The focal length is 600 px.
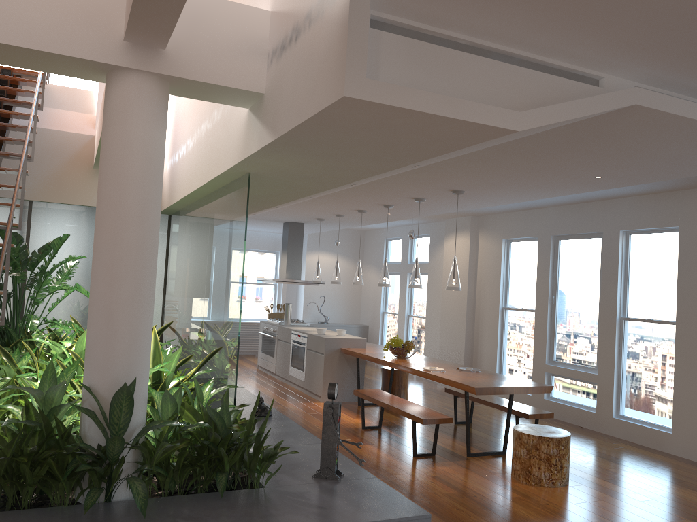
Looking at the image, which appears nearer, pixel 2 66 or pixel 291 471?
pixel 291 471

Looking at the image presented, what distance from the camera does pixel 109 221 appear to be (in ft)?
10.2

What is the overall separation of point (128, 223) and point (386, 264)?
14.6 ft

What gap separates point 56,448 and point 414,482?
2764 mm

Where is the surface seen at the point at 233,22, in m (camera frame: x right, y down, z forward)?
(-0.63, -1.32, 3.33)

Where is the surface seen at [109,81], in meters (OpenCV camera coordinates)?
(-1.25, -0.94, 3.16)

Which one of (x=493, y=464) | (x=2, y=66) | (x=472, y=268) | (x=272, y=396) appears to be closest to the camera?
(x=493, y=464)

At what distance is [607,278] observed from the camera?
7019mm

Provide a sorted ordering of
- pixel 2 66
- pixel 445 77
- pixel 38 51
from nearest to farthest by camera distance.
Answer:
pixel 445 77 → pixel 38 51 → pixel 2 66

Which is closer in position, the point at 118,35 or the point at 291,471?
the point at 118,35

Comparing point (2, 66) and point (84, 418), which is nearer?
point (84, 418)

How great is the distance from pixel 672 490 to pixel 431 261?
594 cm

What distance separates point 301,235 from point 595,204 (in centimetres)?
467

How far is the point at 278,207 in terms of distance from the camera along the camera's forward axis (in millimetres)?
7418

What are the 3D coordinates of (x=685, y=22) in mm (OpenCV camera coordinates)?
(1413, -1002, 2535)

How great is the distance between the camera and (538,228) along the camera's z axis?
8.12 meters

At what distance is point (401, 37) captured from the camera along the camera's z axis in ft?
8.67

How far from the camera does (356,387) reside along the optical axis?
7975 millimetres

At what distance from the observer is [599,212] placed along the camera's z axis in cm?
719

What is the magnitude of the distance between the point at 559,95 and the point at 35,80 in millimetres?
6103

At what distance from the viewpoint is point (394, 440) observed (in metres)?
6.07

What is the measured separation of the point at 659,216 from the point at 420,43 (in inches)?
191

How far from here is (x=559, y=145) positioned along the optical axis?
157 inches
